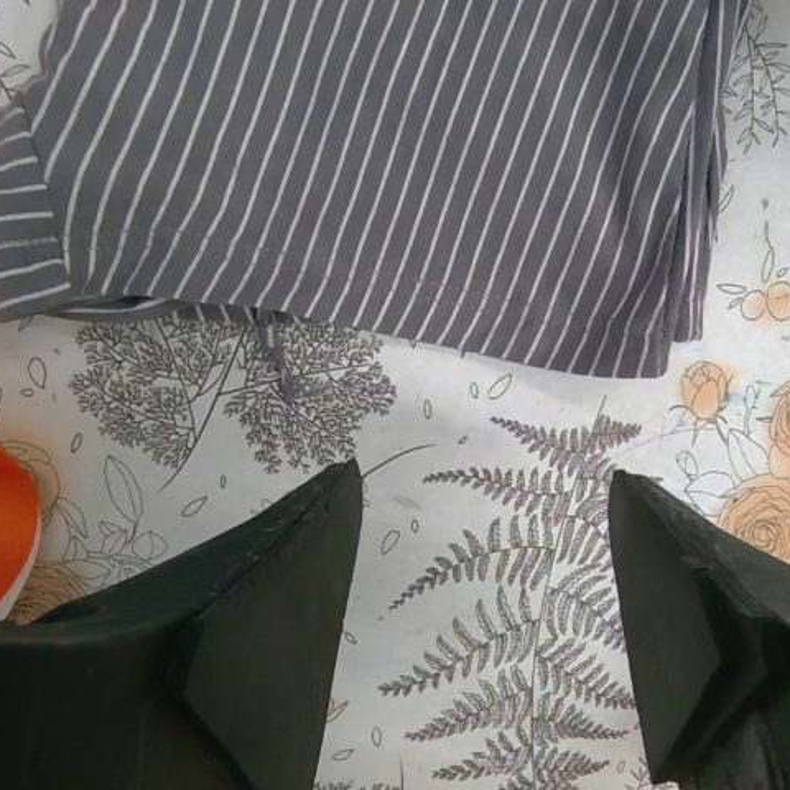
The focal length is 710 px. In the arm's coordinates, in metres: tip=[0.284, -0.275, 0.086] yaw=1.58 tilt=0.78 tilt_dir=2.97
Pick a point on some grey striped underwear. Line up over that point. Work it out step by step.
Grey striped underwear: pixel (407, 168)
Spot straight below the gripper: (448, 438)
Error right in the picture ≈ -0.012 m
Error up in the picture ≈ 0.080 m
Picture right, in the arm's axes = (cos(yaw), sin(yaw)) = (cos(1.58), sin(1.58)) = (-0.009, 1.000)
Picture up, in the arm's axes = (-sin(yaw), cos(yaw)) = (-1.000, -0.009)
Move = error right × picture right + error up × picture up = -0.012 × (-0.009, 1.000) + 0.080 × (-1.000, -0.009) = (-0.080, -0.013) m
New position = tip + move = (0.284, -0.275) + (-0.080, -0.013) = (0.204, -0.288) m
Length of the move = √((-0.080)² + (-0.013)²) = 0.081 m
Already lined up (within 0.02 m)? 0.081 ≥ 0.02, so no
